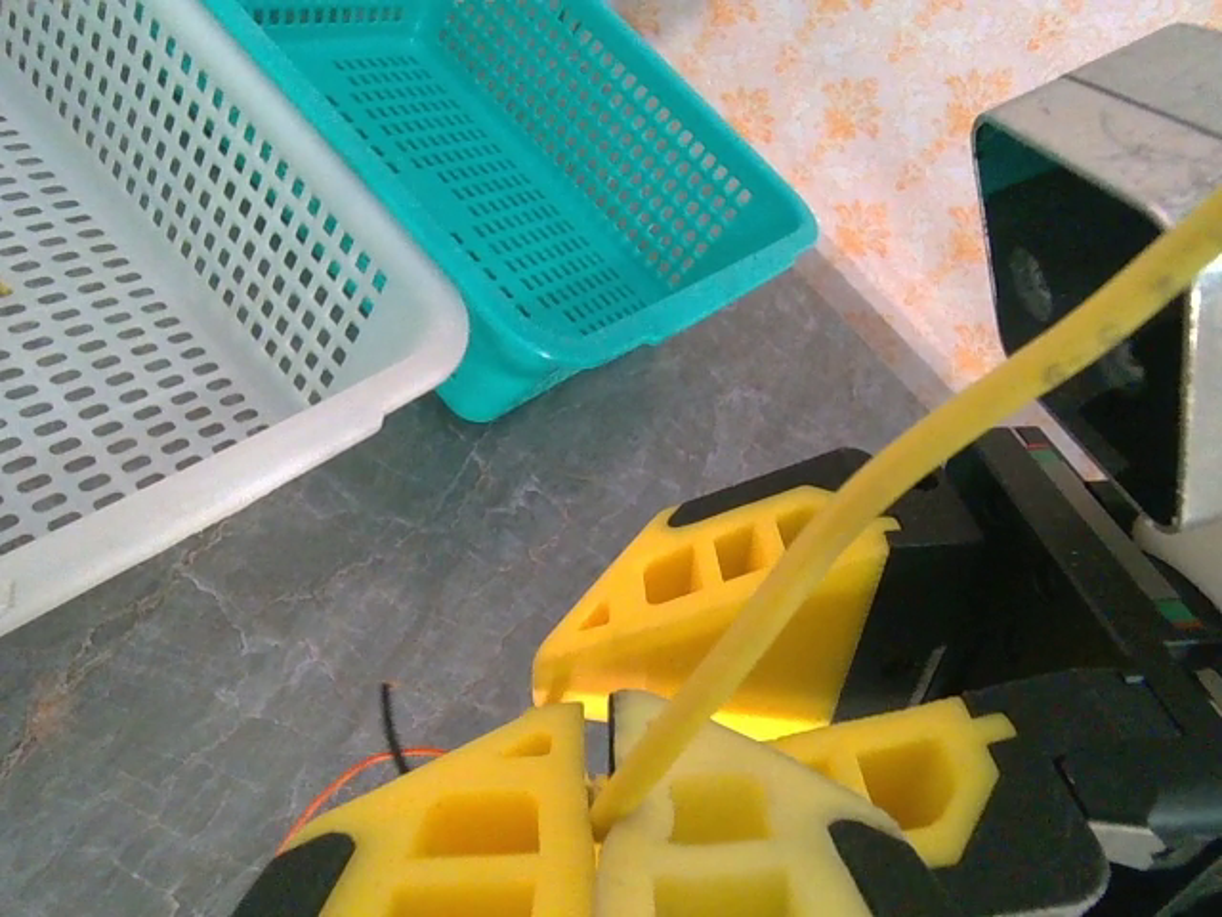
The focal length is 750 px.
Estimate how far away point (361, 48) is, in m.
0.501
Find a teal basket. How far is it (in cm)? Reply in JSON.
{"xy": [596, 211], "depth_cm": 50.9}
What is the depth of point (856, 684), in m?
0.139
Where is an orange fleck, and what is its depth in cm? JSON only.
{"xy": [863, 224], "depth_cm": 63.0}
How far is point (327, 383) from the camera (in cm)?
32.1
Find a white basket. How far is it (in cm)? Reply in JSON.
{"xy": [218, 314], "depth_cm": 33.8}
